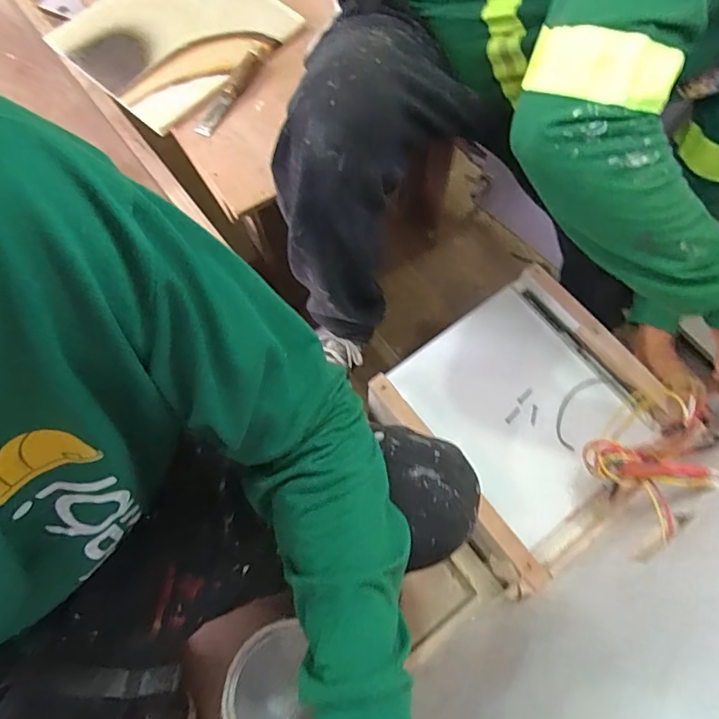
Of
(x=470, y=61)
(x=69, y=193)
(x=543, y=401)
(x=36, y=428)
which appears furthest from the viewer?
(x=543, y=401)

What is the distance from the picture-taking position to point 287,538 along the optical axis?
15.43 inches

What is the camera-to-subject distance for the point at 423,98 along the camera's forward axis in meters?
0.588

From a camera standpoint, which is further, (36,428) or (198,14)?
(198,14)

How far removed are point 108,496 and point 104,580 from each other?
18.9cm

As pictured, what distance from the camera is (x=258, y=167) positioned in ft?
2.851

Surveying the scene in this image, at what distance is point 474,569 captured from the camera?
2.647 ft

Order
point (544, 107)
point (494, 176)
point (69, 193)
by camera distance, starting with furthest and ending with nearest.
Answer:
1. point (494, 176)
2. point (544, 107)
3. point (69, 193)

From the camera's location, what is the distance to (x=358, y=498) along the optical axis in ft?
1.242

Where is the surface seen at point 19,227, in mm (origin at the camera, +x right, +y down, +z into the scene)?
(-121, -47, 180)

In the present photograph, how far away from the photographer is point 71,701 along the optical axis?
42.4 cm

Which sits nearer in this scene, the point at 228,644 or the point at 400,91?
the point at 400,91

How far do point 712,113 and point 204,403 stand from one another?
81.0 centimetres

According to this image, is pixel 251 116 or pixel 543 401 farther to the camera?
pixel 251 116

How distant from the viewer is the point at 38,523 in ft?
1.091

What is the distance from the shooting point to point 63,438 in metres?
0.270

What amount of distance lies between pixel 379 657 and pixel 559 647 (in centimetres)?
25.8

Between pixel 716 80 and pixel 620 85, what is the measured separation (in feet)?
1.175

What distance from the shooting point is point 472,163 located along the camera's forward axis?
145.3 cm

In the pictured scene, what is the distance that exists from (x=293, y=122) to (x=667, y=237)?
1.224 feet

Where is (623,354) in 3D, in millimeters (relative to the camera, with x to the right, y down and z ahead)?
(410, -8, 785)

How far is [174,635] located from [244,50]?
0.918 meters

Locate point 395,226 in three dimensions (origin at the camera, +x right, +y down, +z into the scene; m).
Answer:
(0.104, -0.383, 1.453)
